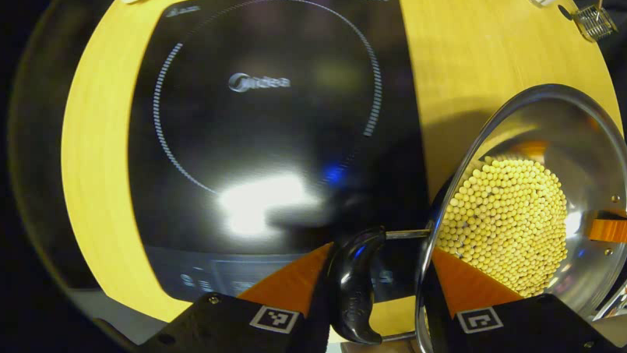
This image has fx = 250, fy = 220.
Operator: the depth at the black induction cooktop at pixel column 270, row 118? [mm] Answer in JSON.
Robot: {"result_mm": 186}
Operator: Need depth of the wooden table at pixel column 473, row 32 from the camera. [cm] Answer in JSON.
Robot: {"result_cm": 23.3}
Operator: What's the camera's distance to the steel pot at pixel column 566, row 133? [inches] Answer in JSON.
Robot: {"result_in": 5.0}
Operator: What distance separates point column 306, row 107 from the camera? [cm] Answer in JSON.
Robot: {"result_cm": 18.6}
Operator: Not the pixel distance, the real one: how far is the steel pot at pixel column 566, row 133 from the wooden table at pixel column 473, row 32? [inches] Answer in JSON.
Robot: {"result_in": 8.5}
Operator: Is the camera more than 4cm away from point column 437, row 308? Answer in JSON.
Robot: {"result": true}
